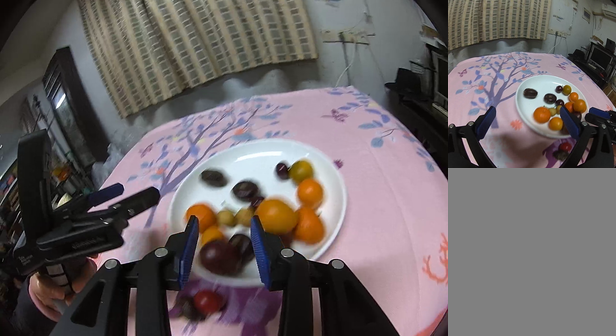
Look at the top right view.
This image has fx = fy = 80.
<question>Can you tell me which is farther away, point (477, 71) or the worktop at (464, 103)? Reply in plain English.</question>
<answer>point (477, 71)</answer>
<question>How far apart are the worktop at (464, 103) and point (477, 71) in real space, point to point? Reply in plain English.</question>
<answer>Roughly 20.4 cm.</answer>
<question>Work out how far point (582, 34) is from the camera's viewpoint. Reply in plain English.</question>
<answer>Maybe 102.4 cm.</answer>
<question>i need the depth for point (565, 85)
Reply in plain English.</question>
<answer>29.4 cm.</answer>
